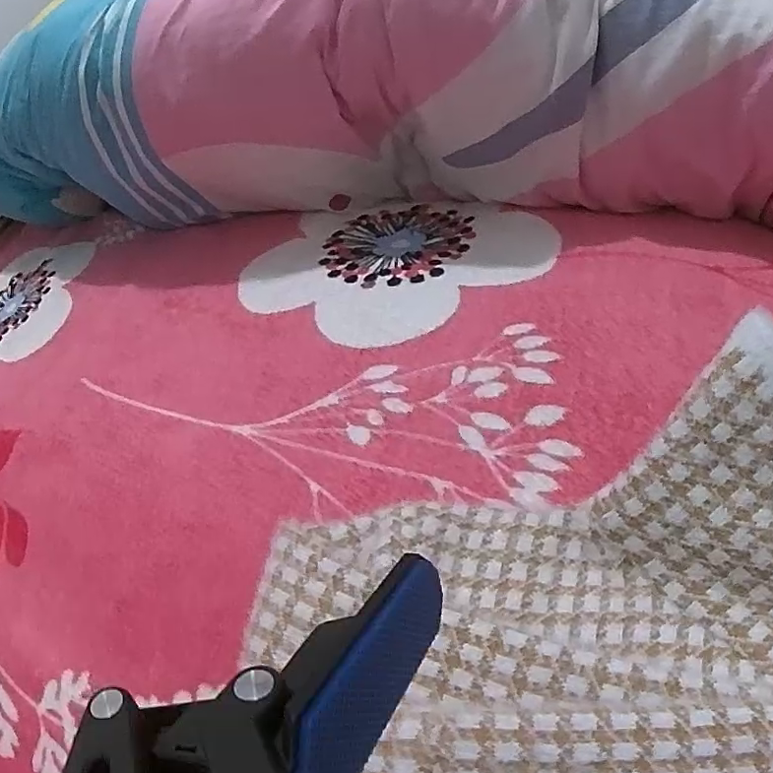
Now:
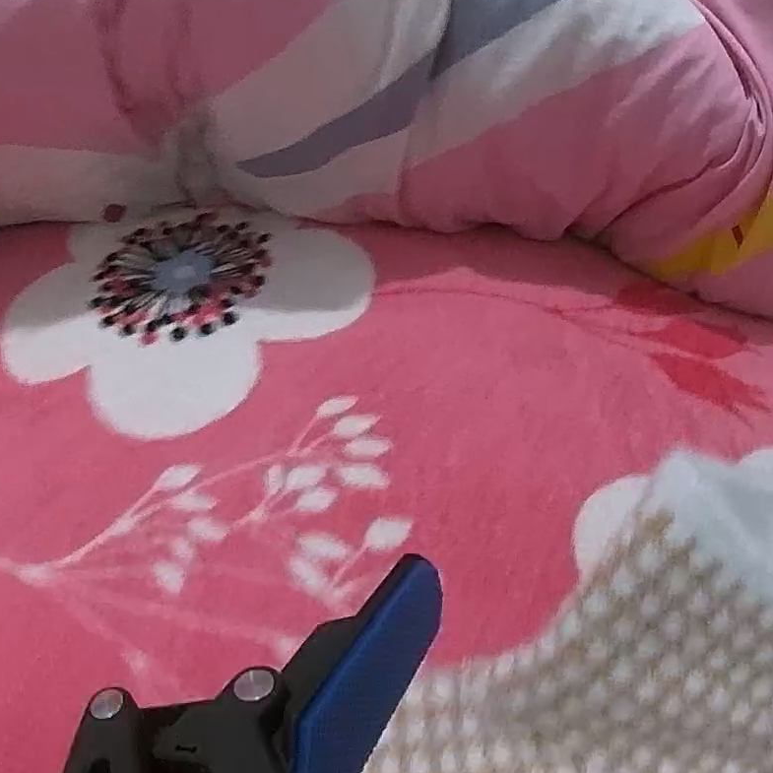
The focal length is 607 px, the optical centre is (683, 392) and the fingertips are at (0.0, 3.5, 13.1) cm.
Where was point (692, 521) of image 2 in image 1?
[760, 358]
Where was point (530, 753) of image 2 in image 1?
[617, 578]
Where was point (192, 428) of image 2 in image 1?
[396, 342]
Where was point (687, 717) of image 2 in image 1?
[756, 553]
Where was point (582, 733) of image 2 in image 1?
[662, 559]
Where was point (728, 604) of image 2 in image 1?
out of view
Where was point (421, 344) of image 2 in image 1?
[596, 291]
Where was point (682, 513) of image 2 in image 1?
[752, 352]
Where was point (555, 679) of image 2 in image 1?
[641, 499]
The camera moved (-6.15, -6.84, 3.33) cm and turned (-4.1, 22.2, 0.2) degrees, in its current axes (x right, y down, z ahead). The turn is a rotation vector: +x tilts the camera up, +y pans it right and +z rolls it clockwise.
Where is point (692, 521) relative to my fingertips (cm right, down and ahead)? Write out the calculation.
In image 1: (760, 358)
Lens distortion: small
With the camera's turn undone = (760, 358) rotated by (4.1, -22.2, -0.2) degrees = (520, 312)
Shift in y = 312 - 521 = -209 px
Pixels from centre = 312 - 392 = -80 px
Depth = (focal length · move down - pixels from centre · move ahead) / shift = (607 · (-6.84) - (-80) · 3.33) / (-209) = (-4151.88 - (-266.4)) / (-209) = -3885.48 / (-209) = 18.6 cm
Right of the camera = (x - centre x) · depth / focal length = (692 - 683) · 18.6 / 607 = 0.3 cm
Down from the camera = (y - centre y) · depth / focal length = (521 - 392) · 18.6 / 607 = 4.0 cm
From the fingertips = (right, down, depth) - fingertips = (0.3, 4.0, 18.6) - (0.0, 3.5, 13.1) = (0.3, 0.5, 5.5) cm
If I closed now, would that point be between the fingertips? no
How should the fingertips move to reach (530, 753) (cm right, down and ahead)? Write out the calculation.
In image 1: (617, 578)
Lens distortion: too large to triangulate
Depth ≈ 17.9 cm
Right of the camera ≈ -5.3 cm
Down from the camera ≈ 12.6 cm
From the fingertips = (right, down, depth) - fingertips = (-5.3, 12.6, 17.9) - (0.0, 3.5, 13.1) = (-5.3, 9.1, 4.8) cm
If I closed now, would that point be between the fingertips? no
